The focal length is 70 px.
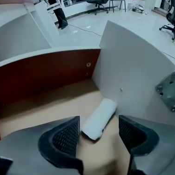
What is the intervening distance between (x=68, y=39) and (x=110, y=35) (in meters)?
1.39

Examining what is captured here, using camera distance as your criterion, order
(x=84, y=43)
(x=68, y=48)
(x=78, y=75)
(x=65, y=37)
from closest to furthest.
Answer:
(x=68, y=48) < (x=78, y=75) < (x=84, y=43) < (x=65, y=37)

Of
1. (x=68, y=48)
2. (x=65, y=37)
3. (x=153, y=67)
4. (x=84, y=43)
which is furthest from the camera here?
(x=65, y=37)

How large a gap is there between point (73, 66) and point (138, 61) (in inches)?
4.98

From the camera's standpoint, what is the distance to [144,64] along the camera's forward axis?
78mm

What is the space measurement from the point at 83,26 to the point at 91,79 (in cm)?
170.5

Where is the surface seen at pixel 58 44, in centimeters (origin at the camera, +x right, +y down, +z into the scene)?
(-55.1, -76.8, 115.3)

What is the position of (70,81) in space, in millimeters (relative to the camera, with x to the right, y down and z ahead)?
(-47, -16, 188)

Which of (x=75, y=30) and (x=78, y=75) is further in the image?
(x=75, y=30)

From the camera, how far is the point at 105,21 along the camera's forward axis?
1.19 m

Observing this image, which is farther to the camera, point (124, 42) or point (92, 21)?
point (92, 21)

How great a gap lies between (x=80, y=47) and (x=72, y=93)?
114 millimetres

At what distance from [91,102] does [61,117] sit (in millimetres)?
81

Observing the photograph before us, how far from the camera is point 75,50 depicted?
0.391 ft

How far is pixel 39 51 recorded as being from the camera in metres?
0.10

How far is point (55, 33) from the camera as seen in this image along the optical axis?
3.588ft

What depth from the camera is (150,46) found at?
62mm

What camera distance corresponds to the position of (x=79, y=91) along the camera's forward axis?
0.628ft

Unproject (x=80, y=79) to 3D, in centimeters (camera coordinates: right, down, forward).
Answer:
(-2.1, -2.3, 20.0)

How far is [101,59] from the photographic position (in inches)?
5.96

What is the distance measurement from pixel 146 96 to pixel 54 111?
0.19m

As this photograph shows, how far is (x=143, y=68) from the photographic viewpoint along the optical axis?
0.08 meters

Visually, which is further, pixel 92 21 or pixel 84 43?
pixel 92 21
